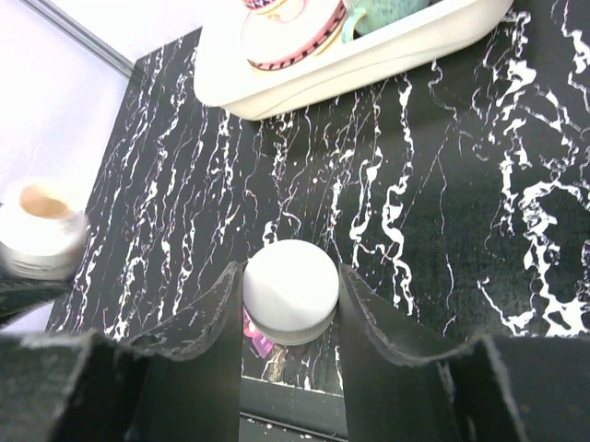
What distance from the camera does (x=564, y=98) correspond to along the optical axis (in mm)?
352

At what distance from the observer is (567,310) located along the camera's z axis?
0.295 metres

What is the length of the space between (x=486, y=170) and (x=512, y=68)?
125mm

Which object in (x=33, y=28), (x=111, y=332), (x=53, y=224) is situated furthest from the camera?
(x=33, y=28)

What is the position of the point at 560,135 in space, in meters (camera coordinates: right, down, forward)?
(0.252, -0.086, 0.342)

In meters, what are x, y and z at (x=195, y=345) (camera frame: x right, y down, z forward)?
(-0.022, 0.025, 0.076)

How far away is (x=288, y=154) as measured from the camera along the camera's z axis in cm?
52.7

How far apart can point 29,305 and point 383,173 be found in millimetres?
361

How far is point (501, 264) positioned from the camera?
1.090ft

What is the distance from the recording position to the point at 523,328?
30.7cm

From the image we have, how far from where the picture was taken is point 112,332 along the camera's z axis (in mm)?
601

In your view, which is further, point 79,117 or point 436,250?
point 79,117

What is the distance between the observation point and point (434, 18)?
36.9cm

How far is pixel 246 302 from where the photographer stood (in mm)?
133

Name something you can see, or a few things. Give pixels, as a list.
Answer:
- pill box [261,345]

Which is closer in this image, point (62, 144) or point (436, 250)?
point (436, 250)

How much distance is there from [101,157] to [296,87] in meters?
0.596

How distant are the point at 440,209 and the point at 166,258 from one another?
1.410 feet
